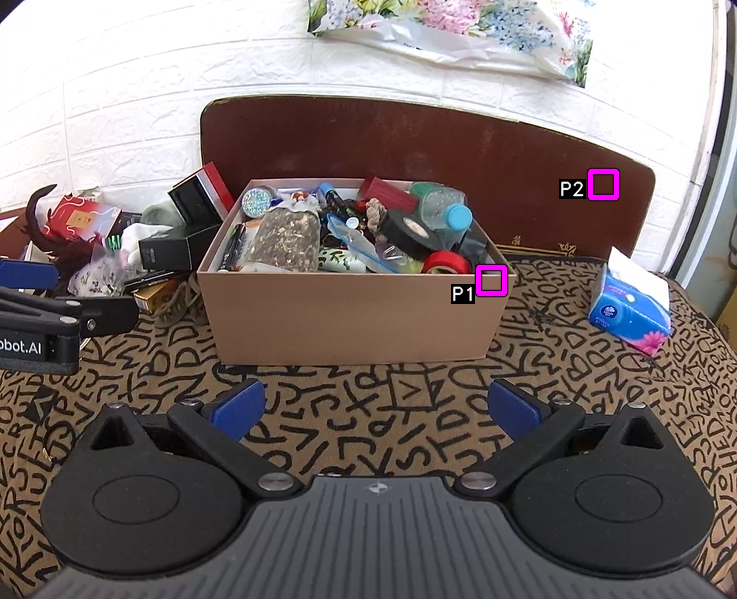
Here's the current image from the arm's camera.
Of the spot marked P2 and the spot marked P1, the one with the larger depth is the spot marked P2.
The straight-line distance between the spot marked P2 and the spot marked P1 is 17.0 inches.
